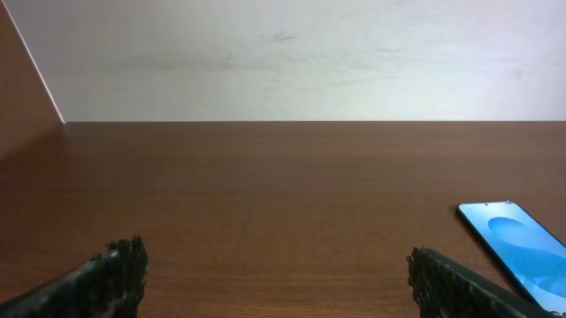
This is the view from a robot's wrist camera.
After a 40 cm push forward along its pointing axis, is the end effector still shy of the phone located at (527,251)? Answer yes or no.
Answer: no
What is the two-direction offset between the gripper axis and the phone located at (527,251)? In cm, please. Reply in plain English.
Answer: The in-plane displacement from the gripper axis to the phone located at (527,251) amounts to 25.4 cm to the right and 14.4 cm down.
